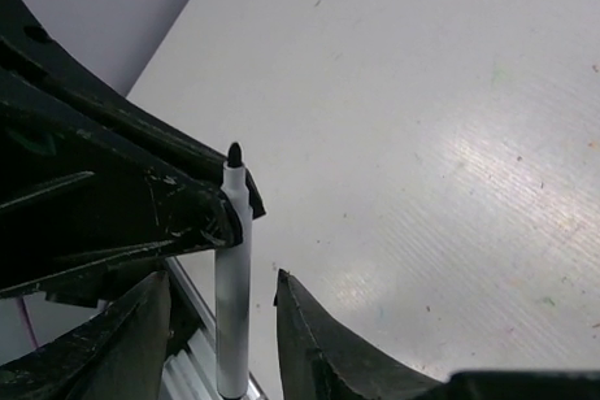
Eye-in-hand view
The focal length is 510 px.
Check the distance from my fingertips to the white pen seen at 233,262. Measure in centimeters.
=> 2.5
